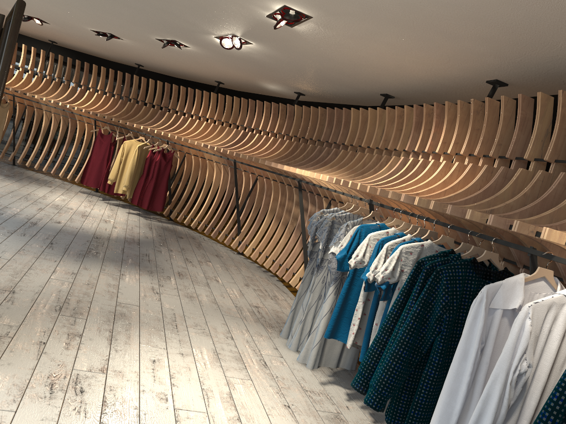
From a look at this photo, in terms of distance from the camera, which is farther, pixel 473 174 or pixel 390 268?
pixel 473 174

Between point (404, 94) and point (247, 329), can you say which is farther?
point (404, 94)

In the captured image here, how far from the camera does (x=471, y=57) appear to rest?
3947 mm

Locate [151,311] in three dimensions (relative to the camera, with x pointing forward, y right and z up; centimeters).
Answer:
(420, -113, -92)

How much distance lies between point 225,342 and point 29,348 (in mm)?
1500

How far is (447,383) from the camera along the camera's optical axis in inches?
90.6

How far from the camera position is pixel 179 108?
31.0 ft

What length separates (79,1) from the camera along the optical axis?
608 cm

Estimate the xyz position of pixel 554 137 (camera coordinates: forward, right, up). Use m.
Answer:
(3.30, 1.83, 0.44)

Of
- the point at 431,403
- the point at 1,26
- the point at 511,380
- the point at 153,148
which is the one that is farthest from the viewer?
the point at 153,148

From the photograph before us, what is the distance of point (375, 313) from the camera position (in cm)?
339

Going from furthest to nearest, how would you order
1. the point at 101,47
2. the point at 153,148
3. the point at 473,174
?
the point at 101,47 > the point at 153,148 > the point at 473,174

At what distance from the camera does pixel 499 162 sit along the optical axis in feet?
12.6

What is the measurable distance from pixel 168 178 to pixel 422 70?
5287mm

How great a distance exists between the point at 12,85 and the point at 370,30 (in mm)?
8954

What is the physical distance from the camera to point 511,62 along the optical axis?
3799 mm

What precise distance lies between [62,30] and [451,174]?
24.6 feet

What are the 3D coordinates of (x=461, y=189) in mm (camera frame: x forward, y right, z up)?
(4006, 1462, 119)

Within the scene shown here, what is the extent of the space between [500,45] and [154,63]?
285 inches

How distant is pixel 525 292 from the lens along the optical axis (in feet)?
7.73

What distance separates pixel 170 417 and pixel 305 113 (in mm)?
5369

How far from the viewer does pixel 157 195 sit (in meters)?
8.66

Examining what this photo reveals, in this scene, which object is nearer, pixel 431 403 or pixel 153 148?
pixel 431 403
